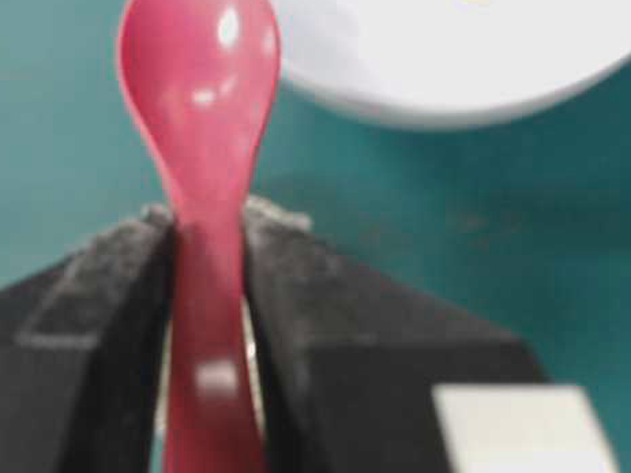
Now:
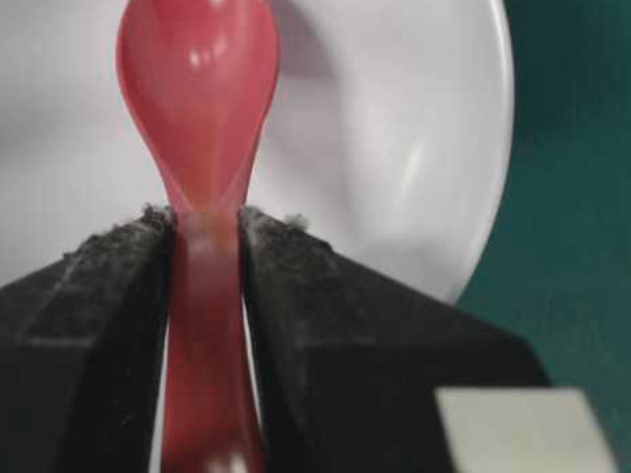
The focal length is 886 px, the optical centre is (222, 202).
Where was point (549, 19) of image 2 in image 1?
out of view
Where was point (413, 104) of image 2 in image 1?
out of view
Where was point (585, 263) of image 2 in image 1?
out of view
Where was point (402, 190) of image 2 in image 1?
out of view
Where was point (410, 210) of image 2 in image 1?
out of view
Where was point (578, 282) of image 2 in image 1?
out of view
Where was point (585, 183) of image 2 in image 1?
out of view
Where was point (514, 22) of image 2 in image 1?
out of view
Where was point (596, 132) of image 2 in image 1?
out of view
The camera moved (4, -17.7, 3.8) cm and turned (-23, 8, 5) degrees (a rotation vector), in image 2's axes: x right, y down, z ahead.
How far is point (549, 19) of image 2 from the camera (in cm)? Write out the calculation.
Same point in image 1: out of view, so can't triangulate
Depth by eye ≈ 23.9 cm
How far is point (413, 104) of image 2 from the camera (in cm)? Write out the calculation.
Same point in image 1: out of view, so can't triangulate
Depth by eye ≈ 20.2 cm
